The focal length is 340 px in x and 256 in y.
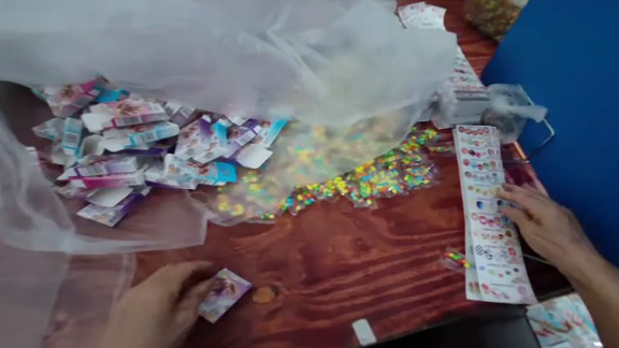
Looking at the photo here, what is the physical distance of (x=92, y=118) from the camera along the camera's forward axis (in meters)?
0.421

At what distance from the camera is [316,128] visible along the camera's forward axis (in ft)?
1.520

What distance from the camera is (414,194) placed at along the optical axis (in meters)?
0.462

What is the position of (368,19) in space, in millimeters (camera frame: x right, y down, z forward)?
(90, -304, 504)

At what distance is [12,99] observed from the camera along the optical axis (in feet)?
1.683

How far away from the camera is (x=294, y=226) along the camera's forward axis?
43.2 centimetres

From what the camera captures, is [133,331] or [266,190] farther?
[266,190]

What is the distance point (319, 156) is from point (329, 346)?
0.285m

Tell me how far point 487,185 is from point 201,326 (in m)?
0.420

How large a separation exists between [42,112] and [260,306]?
0.481 m

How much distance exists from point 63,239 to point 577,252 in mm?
528

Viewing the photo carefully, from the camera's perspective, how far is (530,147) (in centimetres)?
49.2

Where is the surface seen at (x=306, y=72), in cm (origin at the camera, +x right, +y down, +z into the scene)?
(-0.1, -16.4, 41.9)

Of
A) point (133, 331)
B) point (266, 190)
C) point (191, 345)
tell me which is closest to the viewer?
point (133, 331)

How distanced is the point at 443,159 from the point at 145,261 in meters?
0.440

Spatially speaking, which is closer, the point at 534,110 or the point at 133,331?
the point at 133,331

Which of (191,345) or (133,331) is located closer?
(133,331)

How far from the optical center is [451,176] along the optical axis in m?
0.487

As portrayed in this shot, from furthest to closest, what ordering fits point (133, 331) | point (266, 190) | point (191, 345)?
point (266, 190)
point (191, 345)
point (133, 331)

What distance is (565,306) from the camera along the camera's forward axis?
409 mm

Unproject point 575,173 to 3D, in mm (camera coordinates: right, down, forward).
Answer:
(354, -1, 414)

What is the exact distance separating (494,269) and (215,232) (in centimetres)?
34.0

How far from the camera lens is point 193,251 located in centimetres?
41.2
